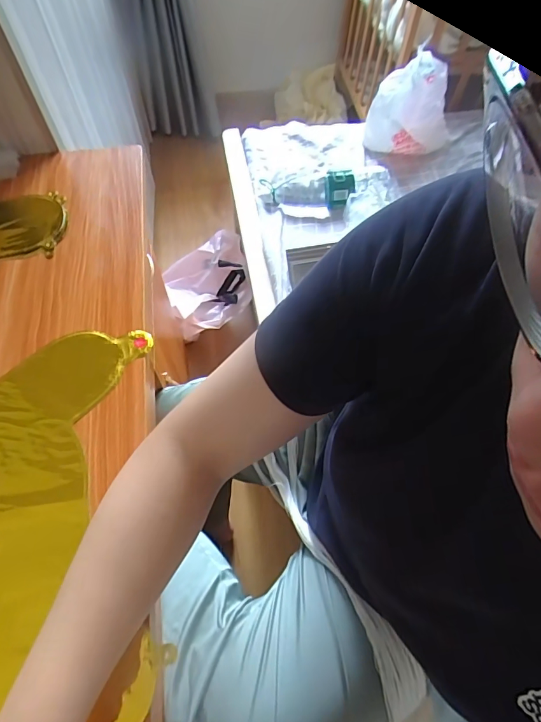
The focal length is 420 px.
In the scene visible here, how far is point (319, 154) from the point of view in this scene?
1182mm

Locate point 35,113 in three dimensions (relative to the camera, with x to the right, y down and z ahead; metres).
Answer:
(-0.354, -0.373, 0.639)

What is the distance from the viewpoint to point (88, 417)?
46.9cm

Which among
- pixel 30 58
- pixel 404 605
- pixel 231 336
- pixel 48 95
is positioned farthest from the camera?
pixel 231 336

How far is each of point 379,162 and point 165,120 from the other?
3.518ft

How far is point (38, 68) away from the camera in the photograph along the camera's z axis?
2.461 feet

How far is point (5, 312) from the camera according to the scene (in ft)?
1.752

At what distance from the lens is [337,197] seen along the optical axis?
1.067 m

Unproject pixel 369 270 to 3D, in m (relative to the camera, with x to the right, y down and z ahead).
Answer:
(0.062, -0.057, 0.266)

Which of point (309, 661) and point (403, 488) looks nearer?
point (403, 488)

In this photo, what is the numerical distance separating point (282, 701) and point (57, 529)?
30.4cm

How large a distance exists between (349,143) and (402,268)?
113.0 cm

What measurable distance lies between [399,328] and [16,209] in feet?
1.992

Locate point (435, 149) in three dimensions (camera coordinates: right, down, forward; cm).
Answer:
(45.9, -59.1, 118.6)

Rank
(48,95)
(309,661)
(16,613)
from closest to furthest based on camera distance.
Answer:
(16,613), (309,661), (48,95)

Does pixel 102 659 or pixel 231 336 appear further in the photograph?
pixel 231 336

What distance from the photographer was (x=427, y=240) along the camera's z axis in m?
0.247

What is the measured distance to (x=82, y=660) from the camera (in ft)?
0.953

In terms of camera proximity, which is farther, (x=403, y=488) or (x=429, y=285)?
(x=403, y=488)

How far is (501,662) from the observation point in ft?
0.872

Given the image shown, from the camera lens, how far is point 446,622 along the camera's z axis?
0.295 metres

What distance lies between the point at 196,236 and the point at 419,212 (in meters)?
1.556

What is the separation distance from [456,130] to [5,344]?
4.112 ft
